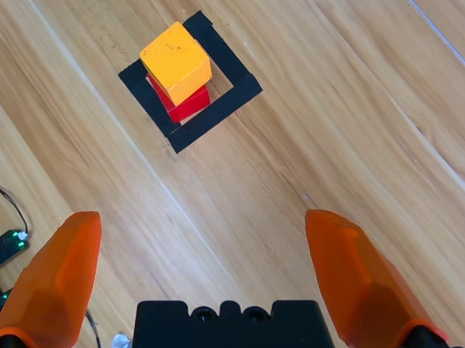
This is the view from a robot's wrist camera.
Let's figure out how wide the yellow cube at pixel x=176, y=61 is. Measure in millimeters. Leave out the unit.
42
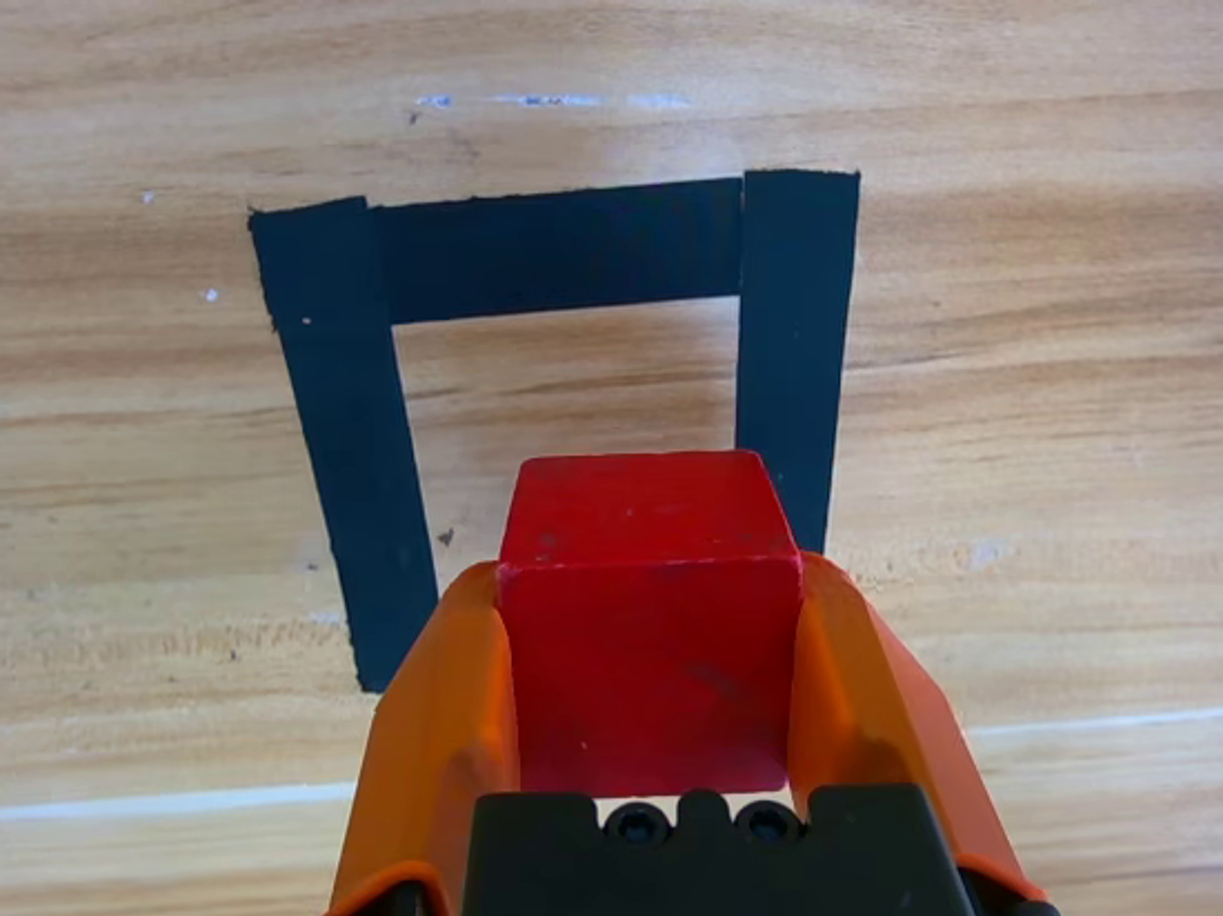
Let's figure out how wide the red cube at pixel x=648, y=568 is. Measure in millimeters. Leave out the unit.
39
